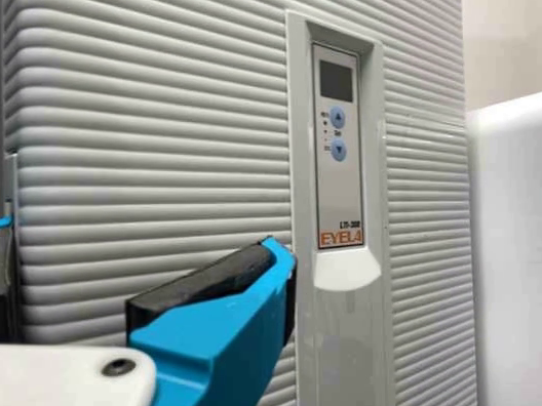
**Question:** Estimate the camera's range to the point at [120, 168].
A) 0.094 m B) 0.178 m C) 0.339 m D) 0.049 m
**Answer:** B

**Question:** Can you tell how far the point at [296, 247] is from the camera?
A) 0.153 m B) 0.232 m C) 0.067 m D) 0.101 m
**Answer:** B

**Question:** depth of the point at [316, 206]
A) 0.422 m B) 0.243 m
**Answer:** B

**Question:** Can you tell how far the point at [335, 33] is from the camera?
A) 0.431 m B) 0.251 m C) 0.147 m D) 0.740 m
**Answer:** B

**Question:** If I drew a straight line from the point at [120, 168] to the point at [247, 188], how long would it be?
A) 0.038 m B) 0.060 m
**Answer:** B

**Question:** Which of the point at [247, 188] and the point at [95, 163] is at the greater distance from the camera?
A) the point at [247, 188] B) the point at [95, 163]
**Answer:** A

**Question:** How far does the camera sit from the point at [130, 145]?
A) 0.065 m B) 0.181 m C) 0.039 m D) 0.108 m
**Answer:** B

